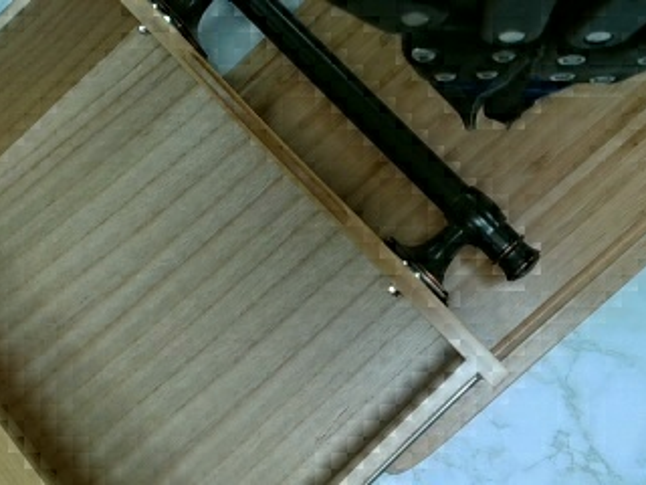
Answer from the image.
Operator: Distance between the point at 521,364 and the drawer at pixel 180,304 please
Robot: 23.2 centimeters.
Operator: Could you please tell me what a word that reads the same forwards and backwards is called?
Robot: A palindrome.
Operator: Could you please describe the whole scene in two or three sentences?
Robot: An open, empty wooden drawer with a dark metal bar handle is seen from above, at an angle. Dark gripper parts with round studs show at the top edge. A wooden surface lies beneath the drawer, and a pale, marble-patterned surface is visible at the lower right.
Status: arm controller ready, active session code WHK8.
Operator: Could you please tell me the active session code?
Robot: It is WHK8.
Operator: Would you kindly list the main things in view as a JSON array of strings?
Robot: ["wooden drawer", "dark bar handle", "dark studded gripper parts", "wooden surface", "pale marble-patterned surface"]
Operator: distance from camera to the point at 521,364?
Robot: 39.7 centimeters.
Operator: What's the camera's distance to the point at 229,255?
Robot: 43.2 centimeters.
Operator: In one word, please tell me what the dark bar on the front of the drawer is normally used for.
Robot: Pulling
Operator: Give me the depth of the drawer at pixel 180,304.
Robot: 43.5 centimeters.
